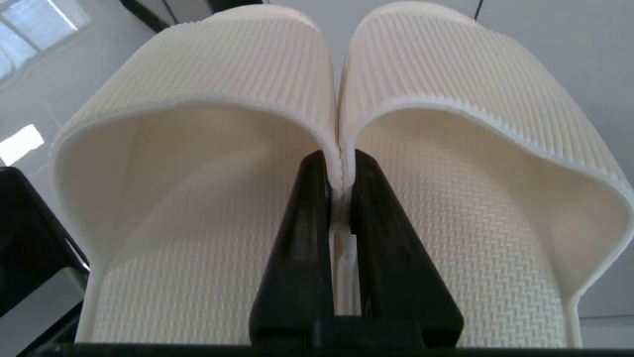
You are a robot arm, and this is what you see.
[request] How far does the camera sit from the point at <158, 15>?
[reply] About 81.7cm from the camera.
